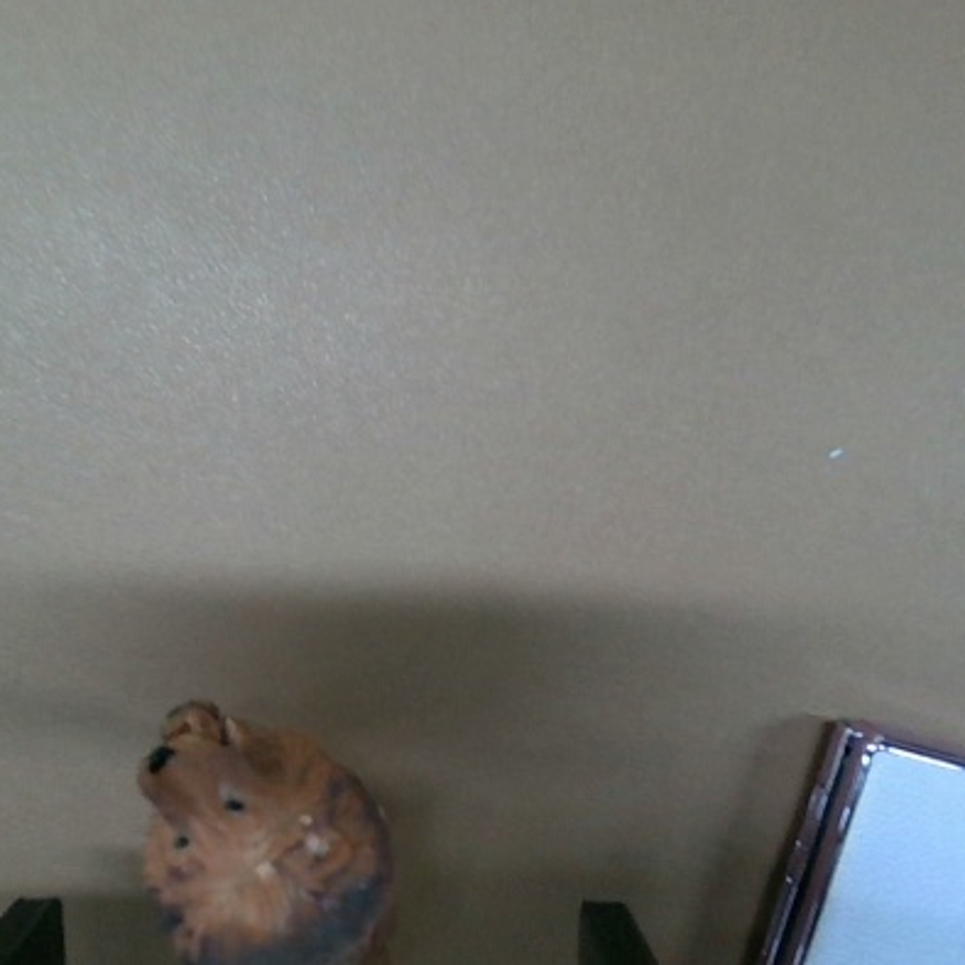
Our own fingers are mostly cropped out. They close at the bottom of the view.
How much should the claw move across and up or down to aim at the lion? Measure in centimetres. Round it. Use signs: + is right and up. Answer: [0, 3]
